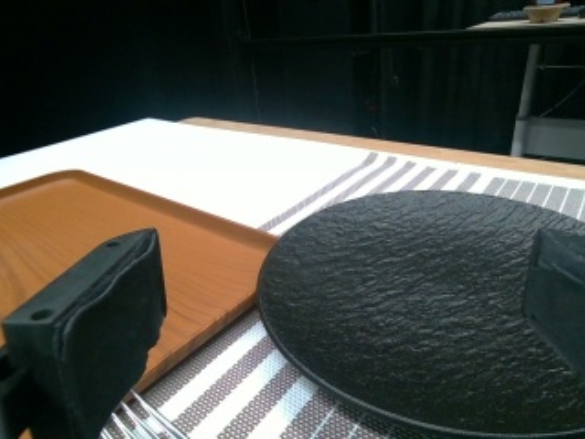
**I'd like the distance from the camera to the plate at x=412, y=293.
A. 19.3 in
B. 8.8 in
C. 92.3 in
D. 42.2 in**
B

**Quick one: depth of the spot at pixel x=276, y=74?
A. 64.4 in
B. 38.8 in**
A

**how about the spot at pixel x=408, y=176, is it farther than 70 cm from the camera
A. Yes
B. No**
B

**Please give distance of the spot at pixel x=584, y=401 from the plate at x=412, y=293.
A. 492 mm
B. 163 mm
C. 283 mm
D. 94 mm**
D

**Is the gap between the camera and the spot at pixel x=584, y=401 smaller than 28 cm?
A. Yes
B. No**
A

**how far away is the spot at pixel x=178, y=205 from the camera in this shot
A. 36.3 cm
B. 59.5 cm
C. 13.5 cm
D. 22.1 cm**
A

